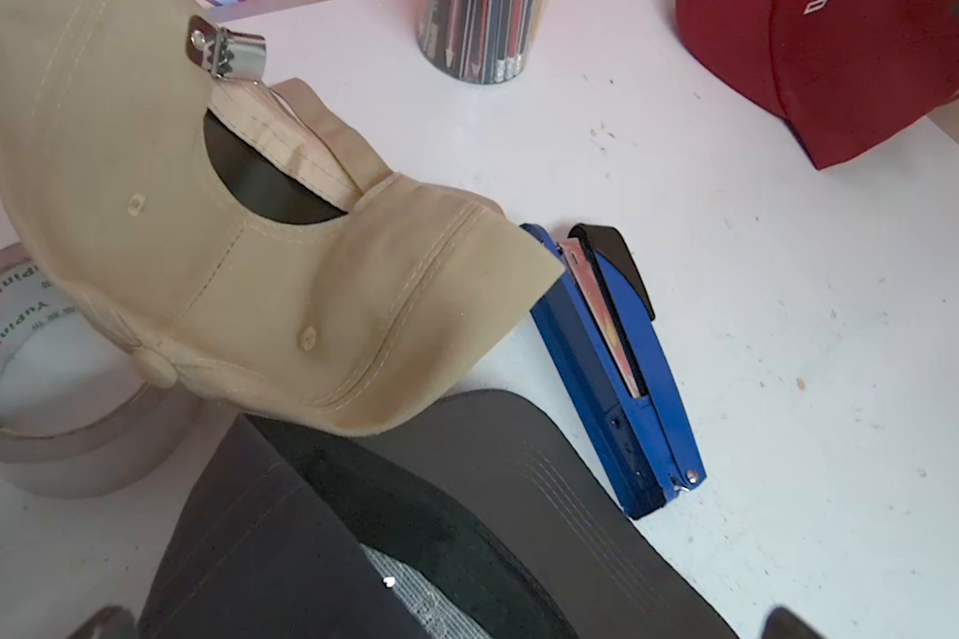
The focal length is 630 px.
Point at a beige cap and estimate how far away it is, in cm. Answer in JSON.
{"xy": [325, 324], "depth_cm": 25.9}
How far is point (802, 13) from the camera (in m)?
0.483
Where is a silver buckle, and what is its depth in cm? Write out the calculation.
Location: (225, 51)
Edge pixels: (187, 39), (264, 65)
Size in the image = √((264 − 187)² + (65 − 39)²) = 81 px
True size ≈ 3.5 cm
Distance from the camera = focal length × true size ÷ size in the image = 630 × 3.5 ÷ 81 = 27.2 cm
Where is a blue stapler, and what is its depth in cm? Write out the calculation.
Location: (592, 315)
Edge pixels: (562, 240), (672, 498)
Size in the image = √((672 − 562)² + (498 − 240)²) = 280 px
True size ≈ 14.0 cm
Distance from the camera = focal length × true size ÷ size in the image = 630 × 14.0 ÷ 280 = 31.5 cm
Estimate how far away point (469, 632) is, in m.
0.249
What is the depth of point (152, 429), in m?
0.255
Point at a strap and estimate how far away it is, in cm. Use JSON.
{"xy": [355, 156], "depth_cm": 30.5}
